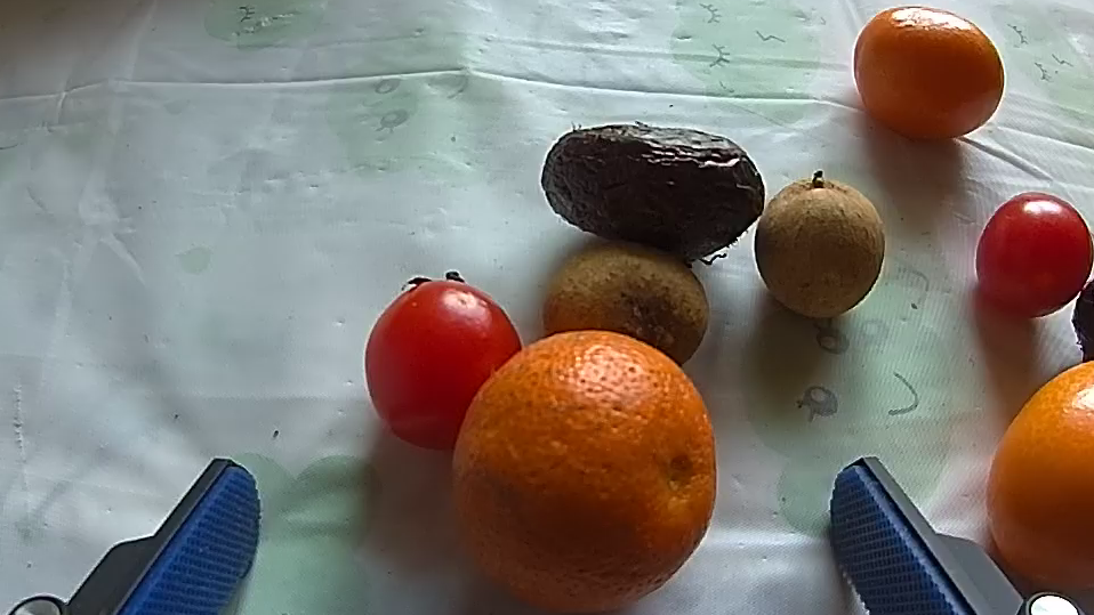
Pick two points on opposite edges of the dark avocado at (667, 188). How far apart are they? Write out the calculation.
Actual size ~ 4.0 cm
Edges: (548, 152), (757, 215)
Size in the image = sqrt((757 - 548)**2 + (215 - 152)**2) = 218 px
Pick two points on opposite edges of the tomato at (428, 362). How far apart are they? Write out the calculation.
Actual size ~ 2.6 cm
Edges: (386, 424), (478, 291)
Size in the image = sqrt((478 - 386)**2 + (424 - 291)**2) = 162 px
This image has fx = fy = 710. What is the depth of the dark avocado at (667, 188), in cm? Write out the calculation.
Distance = focal length * actual size / size in the image = 710 * 4.0 / 218 = 13.0 cm
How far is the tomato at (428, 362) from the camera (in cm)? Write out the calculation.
Distance = focal length * actual size / size in the image = 710 * 2.6 / 162 = 11.4 cm
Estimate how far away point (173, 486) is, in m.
0.113
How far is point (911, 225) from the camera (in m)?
0.149
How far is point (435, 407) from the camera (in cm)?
10.7
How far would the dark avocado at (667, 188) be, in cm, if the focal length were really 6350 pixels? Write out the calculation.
Distance = focal length * actual size / size in the image = 6350 * 4.0 / 218 = 116.5 cm
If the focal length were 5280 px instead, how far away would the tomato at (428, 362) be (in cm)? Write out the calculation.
Distance = focal length * actual size / size in the image = 5280 * 2.6 / 162 = 84.7 cm
